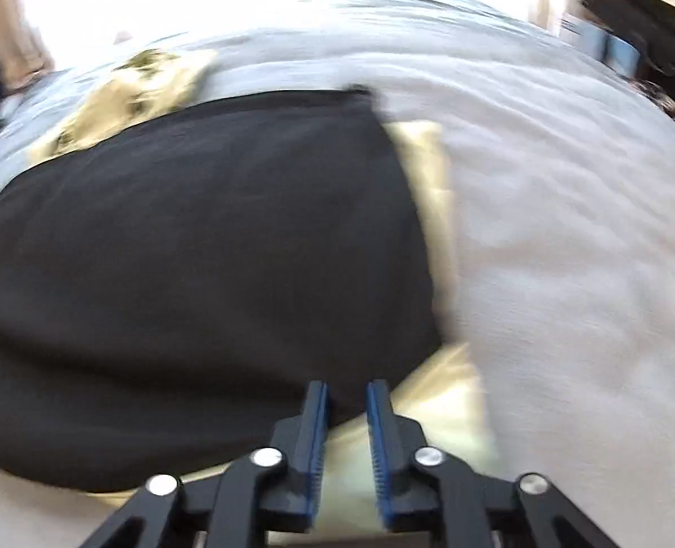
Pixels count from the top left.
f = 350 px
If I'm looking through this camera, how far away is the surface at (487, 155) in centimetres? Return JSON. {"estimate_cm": 22.4}
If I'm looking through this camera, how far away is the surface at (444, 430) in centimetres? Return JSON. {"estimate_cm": 10.5}
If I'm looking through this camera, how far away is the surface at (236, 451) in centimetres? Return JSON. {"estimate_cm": 10.6}
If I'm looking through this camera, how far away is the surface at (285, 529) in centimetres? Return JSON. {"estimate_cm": 6.0}
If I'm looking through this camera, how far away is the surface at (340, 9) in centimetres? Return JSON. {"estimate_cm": 54.2}
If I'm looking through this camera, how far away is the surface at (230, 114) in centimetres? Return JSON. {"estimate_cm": 24.0}
